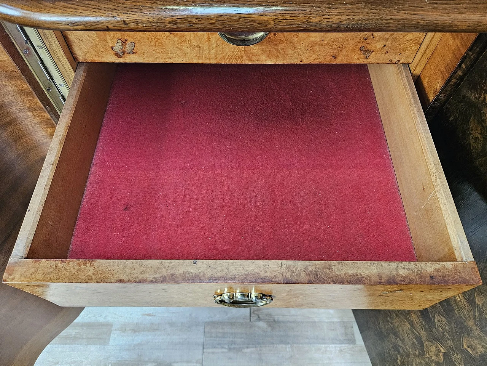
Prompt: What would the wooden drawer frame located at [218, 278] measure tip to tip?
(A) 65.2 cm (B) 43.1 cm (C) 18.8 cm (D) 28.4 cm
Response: B

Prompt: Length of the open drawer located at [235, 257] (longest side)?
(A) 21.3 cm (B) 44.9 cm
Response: B

